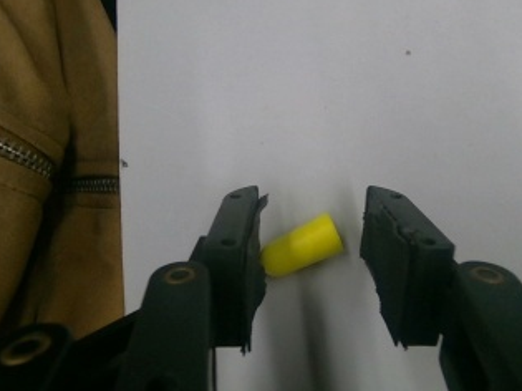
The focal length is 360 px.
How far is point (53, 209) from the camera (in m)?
0.156
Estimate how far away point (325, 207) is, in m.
0.114
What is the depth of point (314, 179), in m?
0.116
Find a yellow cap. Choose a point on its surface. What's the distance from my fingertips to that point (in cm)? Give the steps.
Where the fingertips would meet: at (311, 213), depth ~ 11.2 cm
Yellow cap: at (302, 244), depth ~ 10.7 cm
Ahead = object depth - fingertip depth = 10.7 - 11.2 = -0.5 cm
Right of the fingertips ~ -0.3 cm
Down from the fingertips ~ 0.9 cm
Total distance = sqrt(ahead**2 + right**2 + down**2) = sqrt((-0.5)**2 + (-0.3)**2 + 0.9**2) = 1.1 cm
